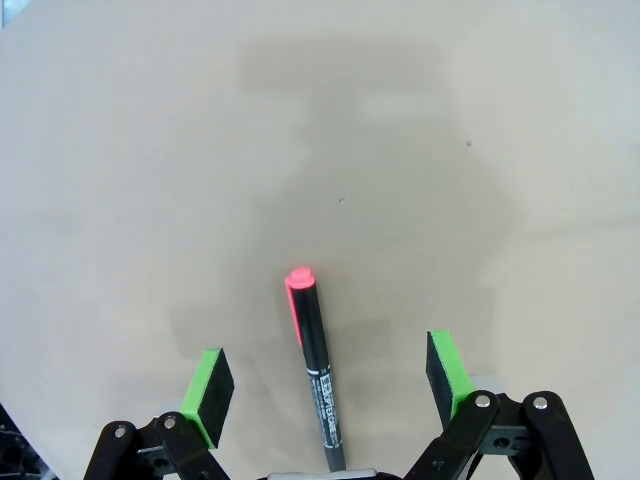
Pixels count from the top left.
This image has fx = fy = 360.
How much distance lies between the black pen at 316,375 and the point at 132,429, point to point? Tell me briefly.
Just about 3.5 inches.
How much distance lies between the point at 16,228 and the point at 392,229, point to point? Tell me briefly.
Just about 8.3 inches.
How much distance lies between the point at 456,376 and the point at 527,366, point to point? Tell me briefly.
Just about 3.3 inches.
